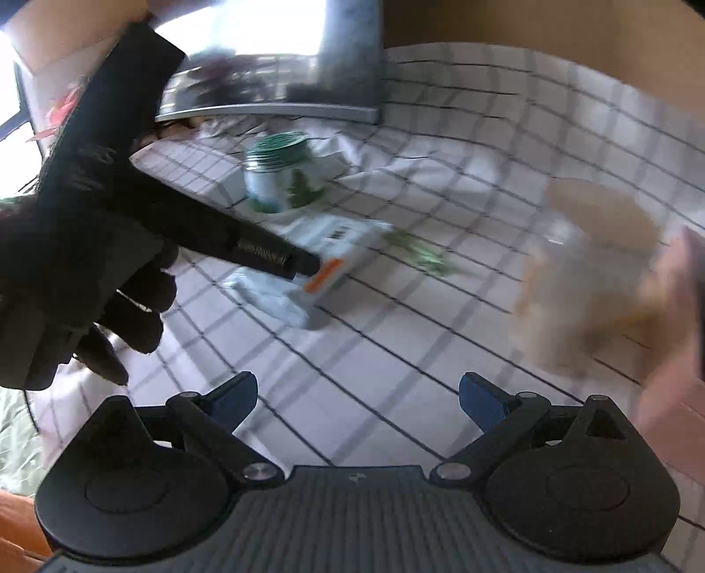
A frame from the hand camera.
Q: What is the distance between the camera and the point at [234, 83], in centimeters? Answer in JSON.
A: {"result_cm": 40.6}
Q: How far off is the point at [298, 359] from whoever took this picture, in centimeters? Answer in JSON.
A: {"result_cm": 23.9}
Q: How far is the point at [513, 237] away from the point at [363, 39], in centimeters? Answer in JSON.
A: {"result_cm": 24.6}
